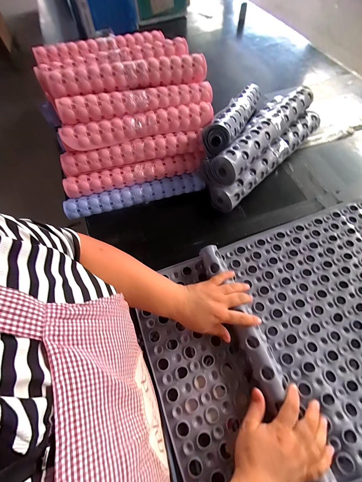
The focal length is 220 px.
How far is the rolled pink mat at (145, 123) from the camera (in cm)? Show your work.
Endpoints: (61, 140), (213, 114)
Physical span ≈ 37.1 cm
Apparent span = sqrt((213 - 61)^2 + (140 - 114)^2) = 154 px
Depth = focal length * physical span / apparent span = 220 * 37.1 / 154 = 53.0 cm
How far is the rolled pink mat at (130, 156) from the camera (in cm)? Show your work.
Endpoints: (61, 166), (200, 139)
Physical span ≈ 35.7 cm
Apparent span = sqrt((200 - 61)^2 + (166 - 139)^2) = 142 px
Depth = focal length * physical span / apparent span = 220 * 35.7 / 142 = 55.3 cm
